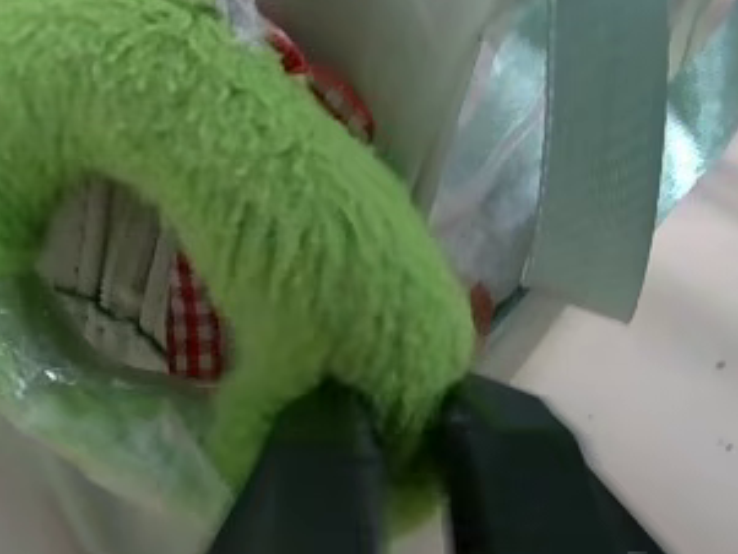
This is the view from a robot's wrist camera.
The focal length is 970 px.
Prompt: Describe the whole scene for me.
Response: A bright green, furry loop-shaped item fills much of the left side, and dark gripper fingers pinch it at the bottom. Red and white checkered material shows through the loop, and crinkled clear plastic sits at the lower left. On the right there's a flat grey-green strap, some shiny material and a pale surface with a few dark specks.

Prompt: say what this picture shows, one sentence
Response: A dark two-fingered gripper is closed around part of a fuzzy green loop, with clear plastic, a grey-green strap and red checkered material nearby.

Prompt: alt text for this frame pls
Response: Gripper holding a fuzzy green loop

Prompt: Measure the straight-line distance from the point at (172, 219) to the spot at (329, 50). Measure in inches. Return JSON.
Response: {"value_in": 1.1}

Prompt: I want to know how far the spot at (224, 263) is from the camera. Measure in inches. Return JSON.
Response: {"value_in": 3.5}

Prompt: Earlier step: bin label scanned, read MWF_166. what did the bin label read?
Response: MWF_166

